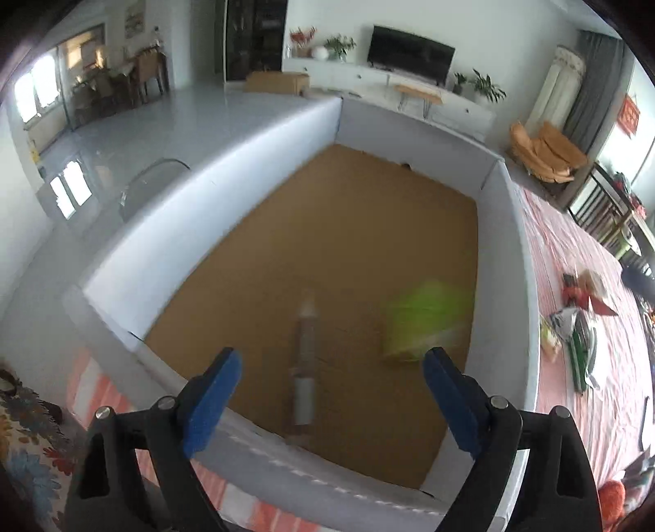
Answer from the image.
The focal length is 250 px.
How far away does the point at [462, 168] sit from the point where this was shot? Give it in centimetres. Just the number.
35.3

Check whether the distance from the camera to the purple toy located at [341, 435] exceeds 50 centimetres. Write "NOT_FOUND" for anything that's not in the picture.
NOT_FOUND

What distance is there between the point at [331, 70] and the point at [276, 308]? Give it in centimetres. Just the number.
289.6

